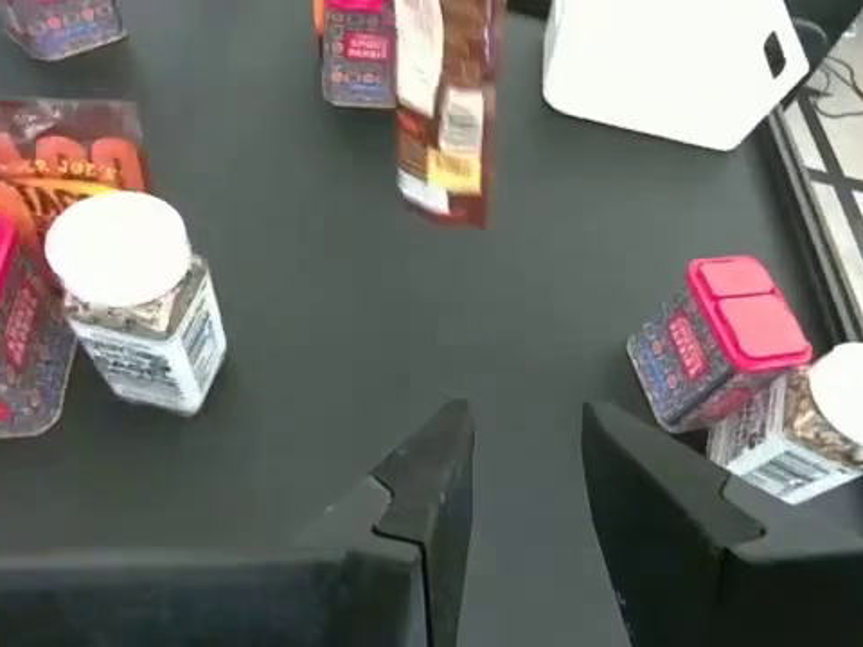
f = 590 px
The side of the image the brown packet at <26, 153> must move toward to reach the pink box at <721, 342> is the right.
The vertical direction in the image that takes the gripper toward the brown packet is up.
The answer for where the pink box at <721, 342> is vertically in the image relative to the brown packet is down.
